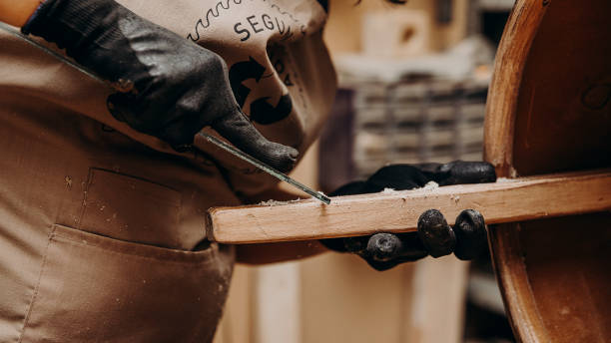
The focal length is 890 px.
Estimate how far from the lens the metal scraper tool at (265, 168) is. (in meters)
0.822 m
dist the black work glove at (427, 222) to the metal scraper tool at (265, 168) (meters)?
0.165 m
Which is closer to where the photo was taken from, point (210, 291) or the black work glove at (427, 222)?
the black work glove at (427, 222)
What is the depth value of point (135, 293) (meters)?
0.912 m
From where this photo was taken, how far away is point (44, 77) (meters)?
0.844 m
what is distance of point (538, 162) to the camera
(in meters)
0.958 m
